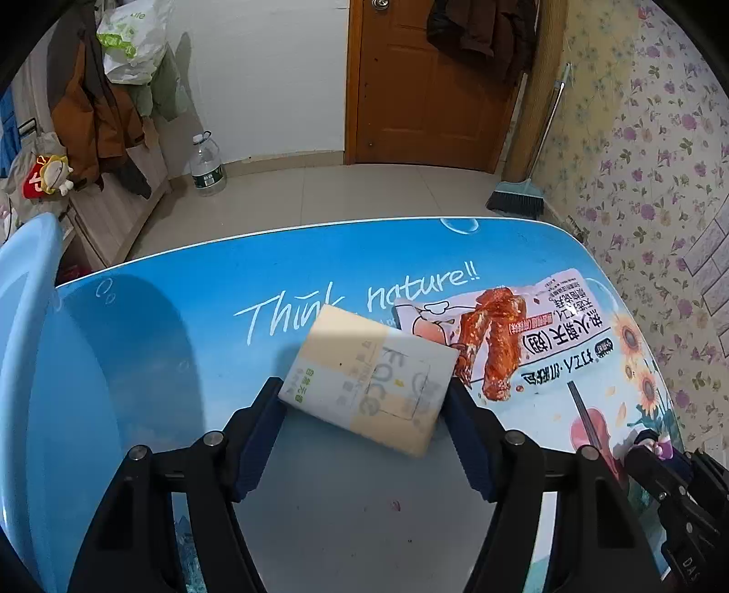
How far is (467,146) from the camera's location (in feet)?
4.297

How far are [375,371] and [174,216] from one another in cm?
145.0

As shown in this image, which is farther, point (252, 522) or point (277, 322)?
point (277, 322)

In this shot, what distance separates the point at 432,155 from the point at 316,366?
5.160 feet

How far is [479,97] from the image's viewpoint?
1.049 meters

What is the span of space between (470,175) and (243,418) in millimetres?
1679

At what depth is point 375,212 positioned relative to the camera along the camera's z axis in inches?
44.60

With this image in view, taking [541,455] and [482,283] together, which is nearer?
[541,455]

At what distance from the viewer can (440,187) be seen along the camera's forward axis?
4.223 ft

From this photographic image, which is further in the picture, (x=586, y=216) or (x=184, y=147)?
(x=184, y=147)

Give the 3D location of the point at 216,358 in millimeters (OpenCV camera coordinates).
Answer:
(-79, 26, 134)

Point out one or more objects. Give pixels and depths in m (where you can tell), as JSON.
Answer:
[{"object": "blue broom", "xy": [520, 196], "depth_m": 1.105}, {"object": "pink-and-white printed chicken-wing snack packet", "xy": [524, 329], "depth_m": 0.144}, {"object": "pale yellow-and-white soft tissue pack", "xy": [369, 379], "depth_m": 0.106}, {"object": "tabletop", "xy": [319, 502], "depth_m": 0.097}, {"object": "clear water bottle", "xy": [207, 167]}]

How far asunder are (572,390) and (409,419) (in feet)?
0.372

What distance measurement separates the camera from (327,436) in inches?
4.53

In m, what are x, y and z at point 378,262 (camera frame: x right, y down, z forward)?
(0.009, -0.030, 0.181)

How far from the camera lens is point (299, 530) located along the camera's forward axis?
0.289 feet

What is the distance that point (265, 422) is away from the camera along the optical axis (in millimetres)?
90

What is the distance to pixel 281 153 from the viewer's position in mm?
1261
